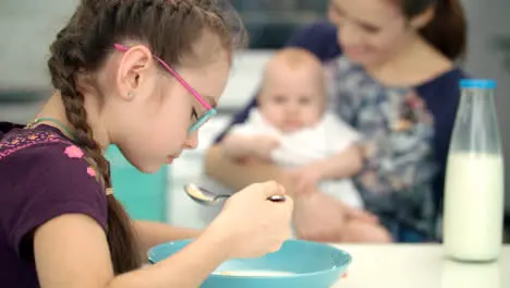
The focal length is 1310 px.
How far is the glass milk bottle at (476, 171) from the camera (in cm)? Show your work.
Edge pixels: (473, 79), (473, 261)
Actual size ≈ 24.7 cm
Size in pixels = 261 - 79 = 182 px
Distance = focal length · actual size / size in pixels = 1310 · 24.7 / 182 = 177.8 cm
